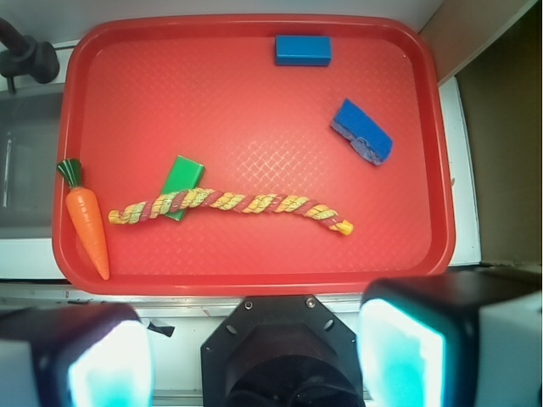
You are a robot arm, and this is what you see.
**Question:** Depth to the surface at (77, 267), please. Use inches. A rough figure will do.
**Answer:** 11 in

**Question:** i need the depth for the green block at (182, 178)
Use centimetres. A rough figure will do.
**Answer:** 27 cm

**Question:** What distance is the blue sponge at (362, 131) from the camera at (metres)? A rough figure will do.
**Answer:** 0.28 m

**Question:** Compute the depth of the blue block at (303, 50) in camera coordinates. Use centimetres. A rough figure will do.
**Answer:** 29 cm

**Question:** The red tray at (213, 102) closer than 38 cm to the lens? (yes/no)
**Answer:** Yes

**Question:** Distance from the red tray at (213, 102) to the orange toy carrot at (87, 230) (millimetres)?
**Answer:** 181 mm

